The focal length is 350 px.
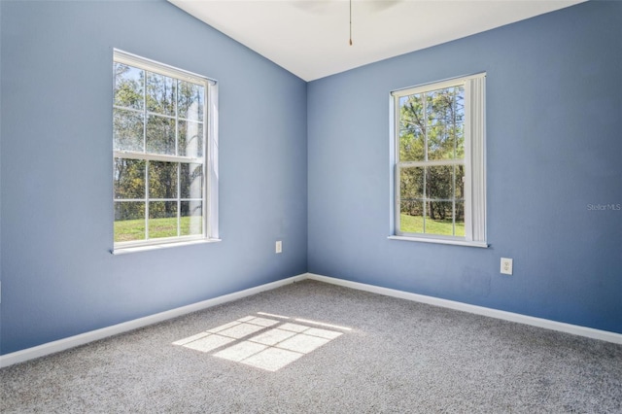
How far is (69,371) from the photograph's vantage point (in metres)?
2.09

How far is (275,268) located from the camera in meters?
3.97

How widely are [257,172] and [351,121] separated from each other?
120cm

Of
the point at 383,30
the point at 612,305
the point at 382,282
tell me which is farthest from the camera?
the point at 382,282

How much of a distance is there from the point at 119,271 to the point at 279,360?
1423mm

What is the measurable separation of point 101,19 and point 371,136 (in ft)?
8.43

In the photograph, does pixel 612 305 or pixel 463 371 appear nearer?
pixel 463 371

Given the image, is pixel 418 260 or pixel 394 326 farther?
pixel 418 260

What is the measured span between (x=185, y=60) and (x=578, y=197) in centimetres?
340

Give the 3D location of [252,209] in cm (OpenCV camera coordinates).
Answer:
(-63, 3, 370)

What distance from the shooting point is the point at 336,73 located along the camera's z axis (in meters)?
4.00

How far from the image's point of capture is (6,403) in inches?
69.6

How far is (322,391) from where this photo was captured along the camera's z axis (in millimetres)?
1878

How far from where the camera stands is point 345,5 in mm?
2785

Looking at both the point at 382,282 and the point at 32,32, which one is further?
the point at 382,282

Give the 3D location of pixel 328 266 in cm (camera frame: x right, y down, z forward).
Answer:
(21, 72, 418)

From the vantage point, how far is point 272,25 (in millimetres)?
3164

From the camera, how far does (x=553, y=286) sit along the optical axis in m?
2.71

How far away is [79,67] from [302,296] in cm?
273

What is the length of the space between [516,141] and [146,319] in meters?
3.36

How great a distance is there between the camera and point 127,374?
205 centimetres

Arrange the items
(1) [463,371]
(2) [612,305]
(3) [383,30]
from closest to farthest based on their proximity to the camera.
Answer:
(1) [463,371] → (2) [612,305] → (3) [383,30]

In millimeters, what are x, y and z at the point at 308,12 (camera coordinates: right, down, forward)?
(-20, -1640, 2908)
